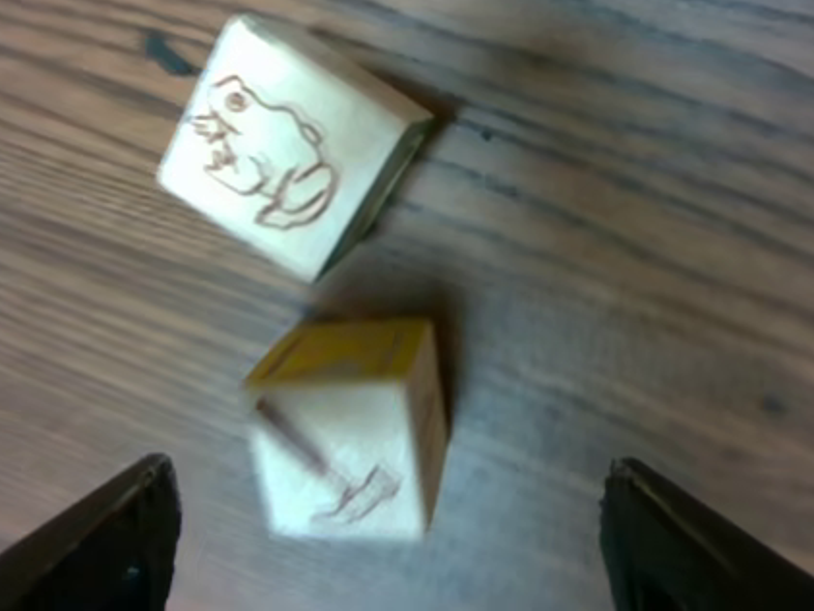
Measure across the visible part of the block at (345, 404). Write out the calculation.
Actual size ~ 4.0 cm
Edge pixels: (340, 323), (354, 539)
Size in pixels = sqrt((354 - 340)**2 + (539 - 323)**2) = 216 px
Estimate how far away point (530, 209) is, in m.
0.117
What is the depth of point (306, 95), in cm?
8.8
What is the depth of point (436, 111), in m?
0.116
